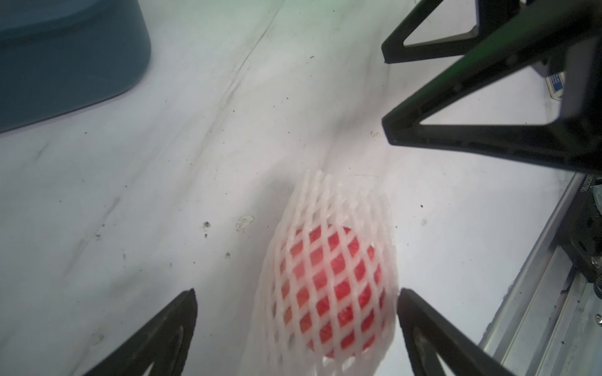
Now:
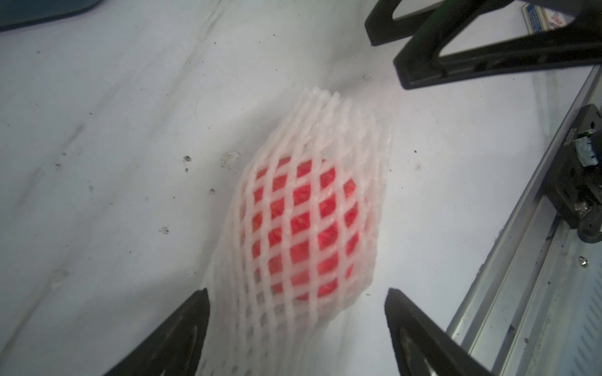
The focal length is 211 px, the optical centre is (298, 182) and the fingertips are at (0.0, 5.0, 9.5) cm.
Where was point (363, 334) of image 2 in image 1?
out of view
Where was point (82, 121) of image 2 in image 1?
[118, 194]
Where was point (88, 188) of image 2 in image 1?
[122, 256]
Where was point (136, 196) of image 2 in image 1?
[161, 262]
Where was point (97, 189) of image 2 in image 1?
[129, 257]
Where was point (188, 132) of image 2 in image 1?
[208, 198]
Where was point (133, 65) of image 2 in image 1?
[162, 138]
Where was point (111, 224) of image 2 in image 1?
[140, 290]
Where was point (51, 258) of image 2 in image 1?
[90, 322]
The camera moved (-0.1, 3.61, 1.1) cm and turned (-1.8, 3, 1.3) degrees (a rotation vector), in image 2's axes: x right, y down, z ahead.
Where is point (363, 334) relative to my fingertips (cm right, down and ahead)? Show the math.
Same point in image 1: out of view, so can't triangulate
Depth by eye ≈ 13.2 cm
Right of the camera ≈ 4.1 cm
Down from the camera ≈ 8.9 cm
Offset = (right, down, depth) - fingertips = (4.1, 8.9, 13.2) - (0.0, 5.0, 9.5) = (4.1, 3.9, 3.7) cm
Between the fingers? no
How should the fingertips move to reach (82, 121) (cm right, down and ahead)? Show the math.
Same point in image 1: (118, 194)
Lens distortion: small
Corrected for the turn = (118, 194) rotated by (1.8, -3, -1.3) degrees = (99, 192)
Parallax in y = 192 - 121 = 71 px
Pixels from centre = 192 - 182 = 10 px
Depth = (focal length · move down - pixels from centre · move ahead) / parallax = (211 · 3.61 - 10 · 1.1) / 71 = (761.71 - 11) / 71 = 750.71 / 71 = 10.6 cm
Right of the camera ≈ -10.9 cm
Down from the camera ≈ -2.9 cm
Offset = (right, down, depth) - fingertips = (-10.9, -2.9, 10.6) - (0.0, 5.0, 9.5) = (-10.9, -7.9, 1.1) cm
Between the fingers? no
